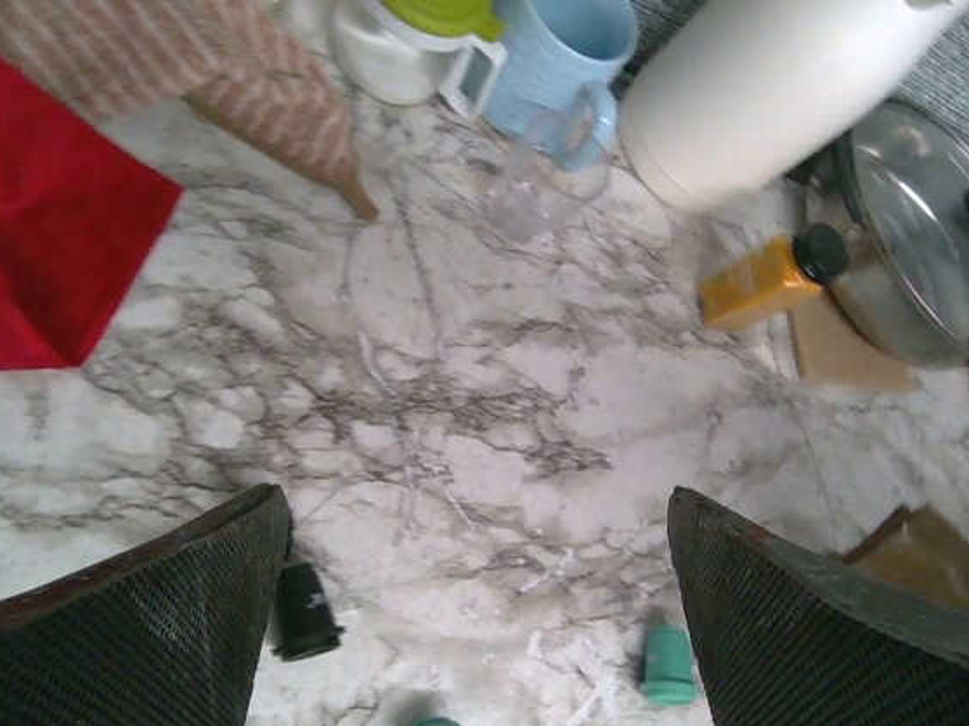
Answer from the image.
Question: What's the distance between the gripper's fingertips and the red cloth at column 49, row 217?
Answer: About 12.4 inches straight-line.

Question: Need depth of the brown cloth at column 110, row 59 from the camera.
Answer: The depth is 13.7 inches.

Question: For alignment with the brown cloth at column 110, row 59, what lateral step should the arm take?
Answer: Approximately 7.3 inches to the left.

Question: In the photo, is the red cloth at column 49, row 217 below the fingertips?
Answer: No.

